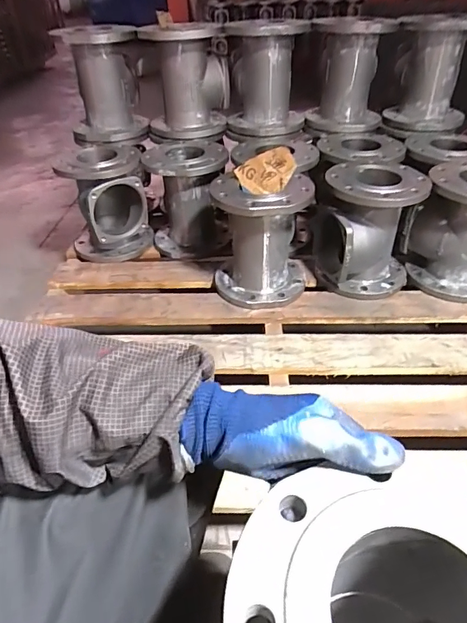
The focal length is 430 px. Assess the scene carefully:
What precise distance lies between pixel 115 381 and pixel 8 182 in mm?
1981

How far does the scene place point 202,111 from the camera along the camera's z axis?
1.151 m

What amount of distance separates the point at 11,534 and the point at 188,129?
104.5 centimetres

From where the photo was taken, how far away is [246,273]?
0.991 metres

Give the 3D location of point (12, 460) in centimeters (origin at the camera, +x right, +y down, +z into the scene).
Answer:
(-14.9, 10.0, 28.8)

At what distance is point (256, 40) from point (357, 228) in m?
0.492

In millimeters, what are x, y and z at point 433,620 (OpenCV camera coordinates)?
(154, 239, 331)

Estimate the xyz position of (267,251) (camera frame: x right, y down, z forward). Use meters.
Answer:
(0.073, -0.127, 0.910)

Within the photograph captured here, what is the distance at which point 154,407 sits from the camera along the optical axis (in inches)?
11.89

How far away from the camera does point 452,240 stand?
2.995 ft

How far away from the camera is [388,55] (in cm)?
112.4

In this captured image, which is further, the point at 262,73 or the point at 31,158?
the point at 31,158

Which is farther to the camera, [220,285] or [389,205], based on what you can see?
[220,285]

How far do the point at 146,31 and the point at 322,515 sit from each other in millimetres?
1099

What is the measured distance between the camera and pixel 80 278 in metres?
1.065

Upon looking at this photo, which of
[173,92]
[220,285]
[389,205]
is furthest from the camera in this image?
[173,92]

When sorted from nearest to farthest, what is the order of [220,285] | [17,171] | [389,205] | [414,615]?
[414,615] → [389,205] → [220,285] → [17,171]

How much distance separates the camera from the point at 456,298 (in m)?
0.950

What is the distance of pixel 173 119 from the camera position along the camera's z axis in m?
1.189

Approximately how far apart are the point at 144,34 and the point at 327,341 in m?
0.827

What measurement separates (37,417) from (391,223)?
811mm

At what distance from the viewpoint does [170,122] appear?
1.183m

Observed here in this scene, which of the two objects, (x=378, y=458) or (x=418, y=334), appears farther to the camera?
(x=418, y=334)
